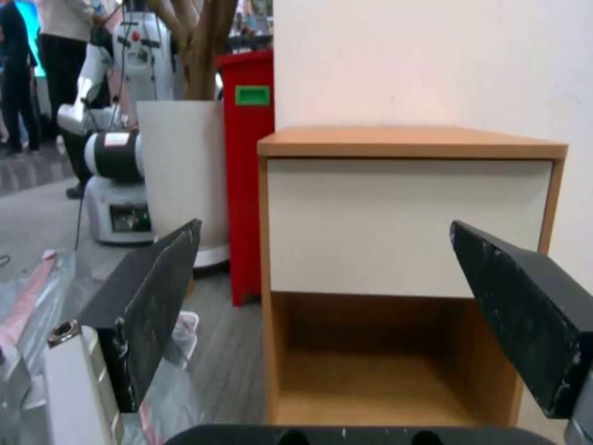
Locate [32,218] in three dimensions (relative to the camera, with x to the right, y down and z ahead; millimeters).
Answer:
(-1571, -19, 1798)

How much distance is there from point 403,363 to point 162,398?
485 millimetres

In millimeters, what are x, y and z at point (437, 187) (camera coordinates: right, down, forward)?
(179, -34, 388)

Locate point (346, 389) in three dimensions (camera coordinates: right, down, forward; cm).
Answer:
(10.0, 25.0, 60.6)

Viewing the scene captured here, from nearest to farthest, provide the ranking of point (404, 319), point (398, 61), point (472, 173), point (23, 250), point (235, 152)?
point (472, 173) → point (398, 61) → point (404, 319) → point (235, 152) → point (23, 250)

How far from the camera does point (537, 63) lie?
0.60 meters

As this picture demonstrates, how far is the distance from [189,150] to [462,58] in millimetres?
817

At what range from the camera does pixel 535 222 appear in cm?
38.6

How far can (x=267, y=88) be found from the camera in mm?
868

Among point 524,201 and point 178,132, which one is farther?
point 178,132

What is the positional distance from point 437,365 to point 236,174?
66.2 centimetres

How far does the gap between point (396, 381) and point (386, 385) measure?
0.03m

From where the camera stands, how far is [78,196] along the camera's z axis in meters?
2.30

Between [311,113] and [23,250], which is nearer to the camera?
[311,113]

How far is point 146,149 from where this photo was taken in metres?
1.07

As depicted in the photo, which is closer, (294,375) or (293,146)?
(293,146)

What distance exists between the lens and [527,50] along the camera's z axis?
594mm

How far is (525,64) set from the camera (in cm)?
60.0

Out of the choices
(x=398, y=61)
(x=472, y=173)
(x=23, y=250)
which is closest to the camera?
(x=472, y=173)

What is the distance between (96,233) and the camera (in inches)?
59.79

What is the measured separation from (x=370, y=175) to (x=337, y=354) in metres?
0.40

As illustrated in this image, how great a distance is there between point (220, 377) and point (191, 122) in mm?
616

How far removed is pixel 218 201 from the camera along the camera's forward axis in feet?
3.67
